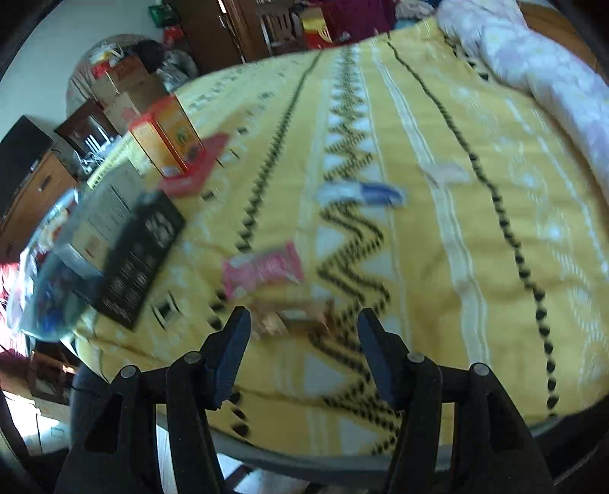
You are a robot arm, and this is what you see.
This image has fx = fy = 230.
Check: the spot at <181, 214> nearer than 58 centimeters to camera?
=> yes
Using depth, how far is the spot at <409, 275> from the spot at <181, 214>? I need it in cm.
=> 33.4 centimeters
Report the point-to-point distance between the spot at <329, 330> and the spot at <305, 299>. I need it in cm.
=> 4.1 centimeters
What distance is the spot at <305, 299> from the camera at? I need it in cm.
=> 21.8 centimeters
